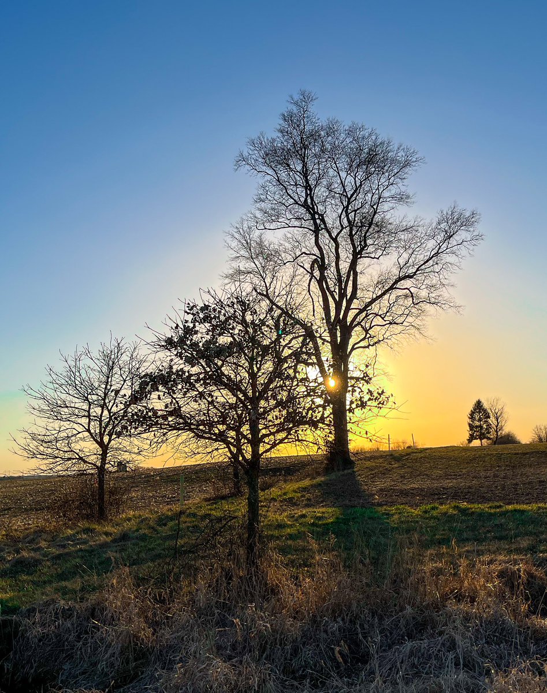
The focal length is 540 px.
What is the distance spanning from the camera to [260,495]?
15219 millimetres

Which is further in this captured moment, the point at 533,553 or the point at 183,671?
the point at 533,553

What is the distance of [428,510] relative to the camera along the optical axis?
1162 cm

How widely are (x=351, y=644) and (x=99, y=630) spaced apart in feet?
8.84

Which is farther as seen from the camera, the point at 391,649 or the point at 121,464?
the point at 121,464

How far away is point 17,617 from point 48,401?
28.0ft

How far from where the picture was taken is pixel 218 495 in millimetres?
15766

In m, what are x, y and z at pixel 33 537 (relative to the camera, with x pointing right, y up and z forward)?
(-5.55, -4.41, 12.44)

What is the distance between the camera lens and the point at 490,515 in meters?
10.6

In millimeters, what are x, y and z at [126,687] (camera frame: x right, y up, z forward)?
(-1379, -3194, 5043)

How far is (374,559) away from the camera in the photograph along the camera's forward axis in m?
7.45

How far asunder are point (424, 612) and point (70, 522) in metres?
11.1

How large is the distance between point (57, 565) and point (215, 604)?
4490 millimetres

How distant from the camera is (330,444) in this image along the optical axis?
725 cm

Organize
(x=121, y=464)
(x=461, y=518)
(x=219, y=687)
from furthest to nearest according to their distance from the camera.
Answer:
(x=121, y=464)
(x=461, y=518)
(x=219, y=687)

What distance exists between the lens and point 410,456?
22.3 m

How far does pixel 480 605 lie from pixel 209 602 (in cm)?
289

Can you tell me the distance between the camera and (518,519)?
10008mm

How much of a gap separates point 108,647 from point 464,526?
6660 millimetres

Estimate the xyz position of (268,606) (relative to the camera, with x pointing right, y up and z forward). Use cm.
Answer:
(-6, -280, 580)

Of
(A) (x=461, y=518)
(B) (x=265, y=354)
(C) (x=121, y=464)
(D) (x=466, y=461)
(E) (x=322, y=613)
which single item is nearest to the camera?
(E) (x=322, y=613)

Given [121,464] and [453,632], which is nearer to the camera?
[453,632]

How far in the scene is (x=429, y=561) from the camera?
270 inches
